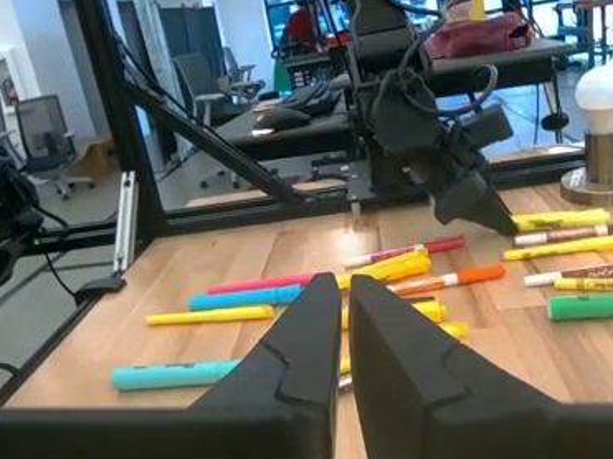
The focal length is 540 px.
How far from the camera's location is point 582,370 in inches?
14.90

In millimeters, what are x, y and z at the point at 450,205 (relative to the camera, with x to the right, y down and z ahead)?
(144, -24, 541)

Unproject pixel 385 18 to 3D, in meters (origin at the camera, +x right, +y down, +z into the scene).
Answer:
(0.084, -0.224, 0.564)

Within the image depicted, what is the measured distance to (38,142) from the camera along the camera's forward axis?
435.2cm

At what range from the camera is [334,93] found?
1238 millimetres

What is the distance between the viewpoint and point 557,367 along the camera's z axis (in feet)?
1.26

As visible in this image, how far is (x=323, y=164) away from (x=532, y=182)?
461mm

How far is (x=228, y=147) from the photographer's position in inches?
30.70

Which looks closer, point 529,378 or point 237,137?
point 529,378

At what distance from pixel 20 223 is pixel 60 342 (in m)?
0.36

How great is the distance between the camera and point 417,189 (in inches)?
29.68

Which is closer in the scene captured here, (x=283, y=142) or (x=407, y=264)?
(x=407, y=264)

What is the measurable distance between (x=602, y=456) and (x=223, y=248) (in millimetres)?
692

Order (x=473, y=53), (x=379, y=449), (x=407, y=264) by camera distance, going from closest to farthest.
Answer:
(x=379, y=449) → (x=407, y=264) → (x=473, y=53)

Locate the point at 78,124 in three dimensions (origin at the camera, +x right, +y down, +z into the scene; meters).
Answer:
(-2.153, -0.992, 4.980)

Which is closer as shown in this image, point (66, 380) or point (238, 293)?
point (66, 380)

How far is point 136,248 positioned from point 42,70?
4.79 meters

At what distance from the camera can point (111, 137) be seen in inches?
29.59

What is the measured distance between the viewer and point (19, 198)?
0.82 meters

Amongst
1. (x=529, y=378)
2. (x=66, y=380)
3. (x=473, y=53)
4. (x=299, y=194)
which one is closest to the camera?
(x=529, y=378)

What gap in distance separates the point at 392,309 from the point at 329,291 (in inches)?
0.57

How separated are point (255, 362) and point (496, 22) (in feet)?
3.69

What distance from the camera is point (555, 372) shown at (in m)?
0.38
